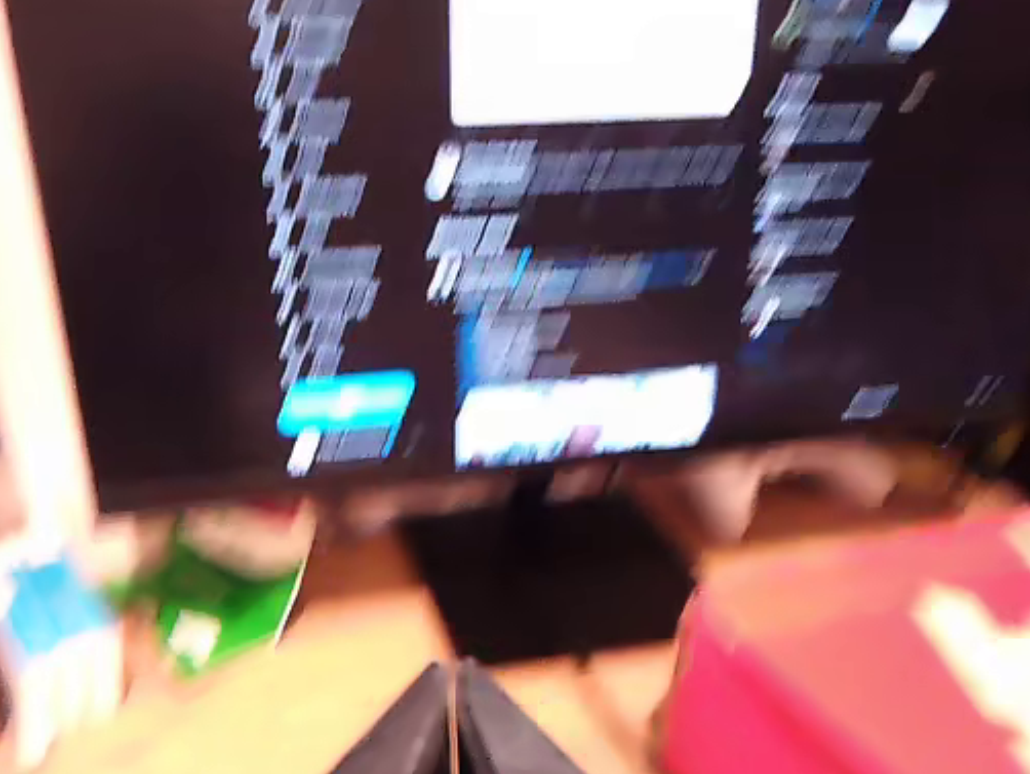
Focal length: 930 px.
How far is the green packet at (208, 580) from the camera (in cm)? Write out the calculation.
Real size ≈ 9.5 cm
Edge pixels: (170, 540), (271, 645)
Size in the image = √((271 - 170)² + (645 - 540)²) = 146 px
Distance = focal length × real size / size in the image = 930 × 9.5 / 146 = 60.5 cm
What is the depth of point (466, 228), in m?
0.453
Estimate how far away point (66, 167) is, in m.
0.402
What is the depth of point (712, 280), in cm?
49.6
